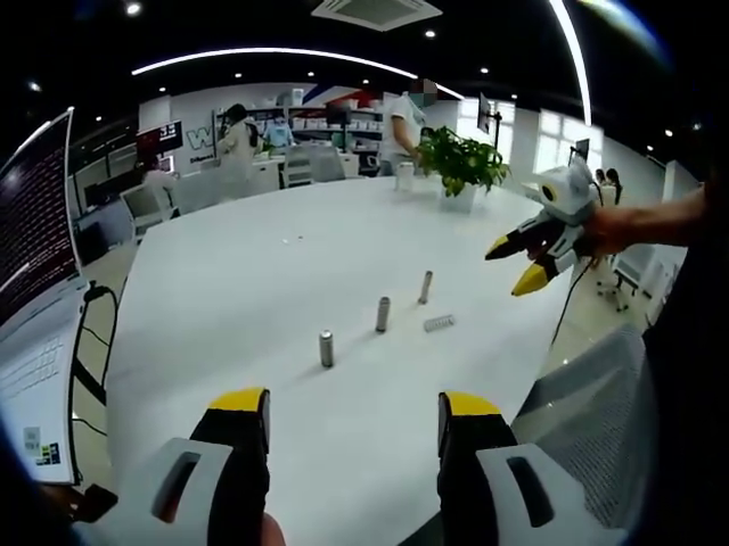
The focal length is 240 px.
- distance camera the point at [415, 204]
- approx. 90.9 centimeters
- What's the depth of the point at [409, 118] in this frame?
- approx. 137.3 centimeters
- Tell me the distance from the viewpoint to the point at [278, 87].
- approx. 394.9 centimeters
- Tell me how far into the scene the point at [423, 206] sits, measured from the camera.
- approx. 89.0 centimeters
